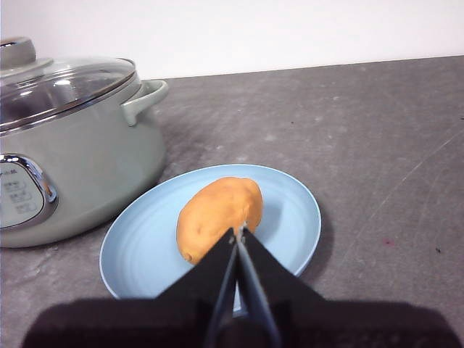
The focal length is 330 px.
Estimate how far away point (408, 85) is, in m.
0.554
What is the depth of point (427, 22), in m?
0.633
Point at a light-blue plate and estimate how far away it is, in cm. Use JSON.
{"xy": [141, 247], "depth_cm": 31.6}
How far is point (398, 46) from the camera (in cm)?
67.2
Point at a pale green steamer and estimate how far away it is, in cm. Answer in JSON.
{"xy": [80, 174], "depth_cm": 31.2}
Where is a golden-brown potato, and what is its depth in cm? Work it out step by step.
Location: (220, 215)
Opposite edges: (176, 238), (260, 191)
Size in pixels = sqrt((260 - 176)**2 + (238 - 191)**2) = 96 px
Actual size ~ 8.4 cm
Depth = focal length * actual size / size in pixels = 330 * 8.4 / 96 = 28.9 cm
